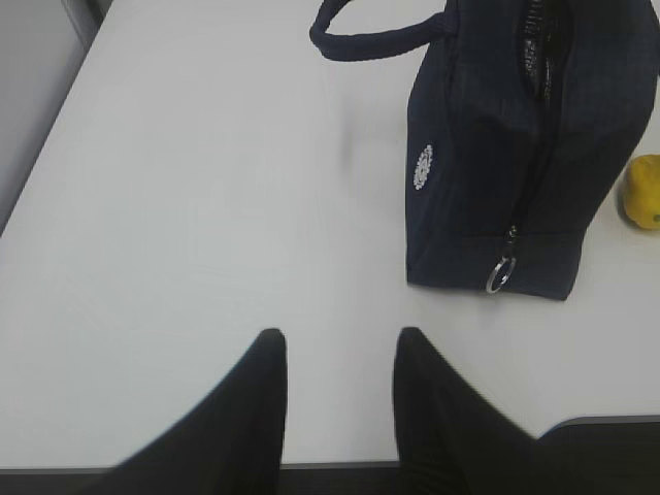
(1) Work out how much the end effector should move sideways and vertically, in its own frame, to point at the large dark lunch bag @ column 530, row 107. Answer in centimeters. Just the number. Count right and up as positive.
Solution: (11, 4)
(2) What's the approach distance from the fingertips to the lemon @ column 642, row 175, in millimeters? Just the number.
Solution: 317
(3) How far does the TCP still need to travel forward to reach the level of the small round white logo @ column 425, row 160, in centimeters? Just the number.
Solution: 29
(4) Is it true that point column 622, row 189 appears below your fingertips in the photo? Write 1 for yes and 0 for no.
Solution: 0
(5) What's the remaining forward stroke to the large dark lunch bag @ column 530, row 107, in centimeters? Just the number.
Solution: 19
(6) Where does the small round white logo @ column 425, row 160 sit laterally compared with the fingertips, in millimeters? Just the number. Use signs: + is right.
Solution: 70
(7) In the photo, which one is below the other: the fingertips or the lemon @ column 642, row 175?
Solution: the fingertips
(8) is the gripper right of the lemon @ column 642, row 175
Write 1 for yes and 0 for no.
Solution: 0
